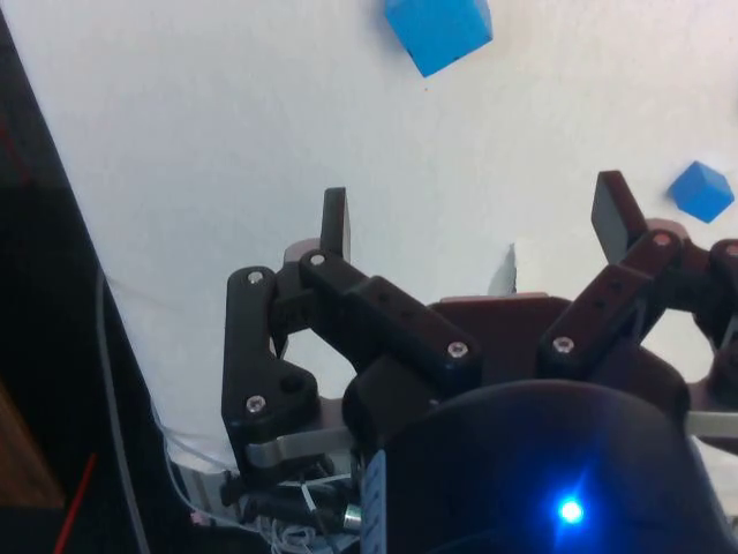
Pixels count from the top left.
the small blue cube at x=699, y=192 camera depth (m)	0.52
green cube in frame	False
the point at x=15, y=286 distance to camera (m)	1.49
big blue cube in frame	True
